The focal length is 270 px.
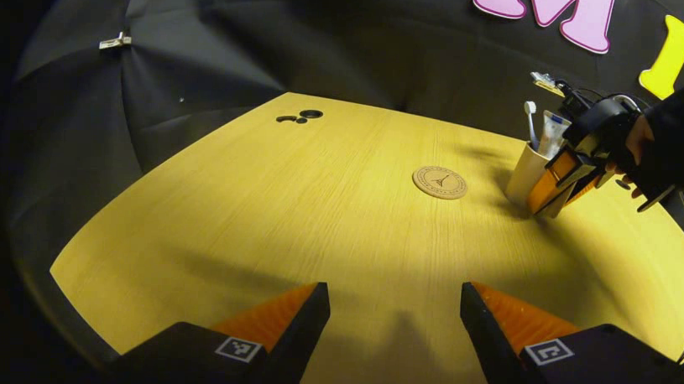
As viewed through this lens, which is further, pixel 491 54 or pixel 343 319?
pixel 491 54

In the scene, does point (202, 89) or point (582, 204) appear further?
point (202, 89)

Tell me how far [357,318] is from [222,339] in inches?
5.97

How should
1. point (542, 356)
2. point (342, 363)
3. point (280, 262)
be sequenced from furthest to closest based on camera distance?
point (280, 262)
point (342, 363)
point (542, 356)

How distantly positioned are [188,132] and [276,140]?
38.9cm

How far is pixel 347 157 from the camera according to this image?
16.95 inches

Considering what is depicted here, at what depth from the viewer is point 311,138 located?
0.48 meters

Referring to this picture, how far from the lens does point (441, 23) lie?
0.42 meters

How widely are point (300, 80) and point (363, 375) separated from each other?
2.256 feet

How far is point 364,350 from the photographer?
0.600 feet

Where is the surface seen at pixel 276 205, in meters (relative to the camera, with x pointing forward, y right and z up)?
(0.325, -0.081, -0.020)

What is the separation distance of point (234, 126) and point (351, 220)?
1.152 feet

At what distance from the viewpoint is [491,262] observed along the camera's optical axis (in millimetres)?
261

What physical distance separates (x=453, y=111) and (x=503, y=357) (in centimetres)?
62.3

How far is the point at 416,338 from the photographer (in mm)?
191

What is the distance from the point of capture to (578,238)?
28.1 cm

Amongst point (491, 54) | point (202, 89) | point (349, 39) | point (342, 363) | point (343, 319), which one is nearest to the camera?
point (342, 363)

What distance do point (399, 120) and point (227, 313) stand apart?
538mm

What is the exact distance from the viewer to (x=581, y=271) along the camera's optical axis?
0.23 meters

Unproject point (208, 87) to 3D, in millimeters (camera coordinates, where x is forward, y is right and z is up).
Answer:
(611, -376, 300)

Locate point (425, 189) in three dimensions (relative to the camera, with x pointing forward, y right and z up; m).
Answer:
(0.368, 0.117, 0.004)

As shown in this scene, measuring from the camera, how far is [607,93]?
365 mm

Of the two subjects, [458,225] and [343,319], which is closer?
[343,319]
